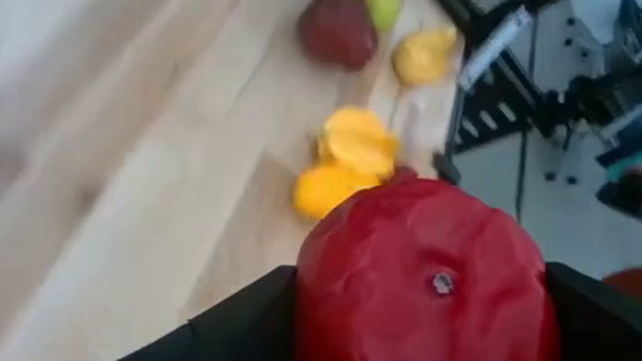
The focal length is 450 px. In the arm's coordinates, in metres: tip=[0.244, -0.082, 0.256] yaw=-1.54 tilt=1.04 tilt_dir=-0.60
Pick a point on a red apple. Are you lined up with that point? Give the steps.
Red apple: pixel (423, 315)
Spot straight below the gripper: (423, 285)
Gap right in the image ≈ -0.018 m
Gap up in the image ≈ -0.012 m
Image right, in the arm's axes = (cos(yaw), sin(yaw)) = (cos(-1.54), sin(-1.54)) = (0.031, -1.000)
Image up, in the arm's axes = (-sin(yaw), cos(yaw)) = (1.000, 0.031)
Move = gap right × image right + gap up × image up = -0.018 × (0.031, -1.000) + (-0.012) × (1.000, 0.031) = (-0.013, 0.018) m
New position = tip + move = (0.244, -0.082) + (-0.013, 0.018) = (0.231, -0.064) m
Distance to move = √((-0.013)² + 0.018²) = 0.022 m
Lined up (within 0.02 m)? 0.022 ≥ 0.02, so no
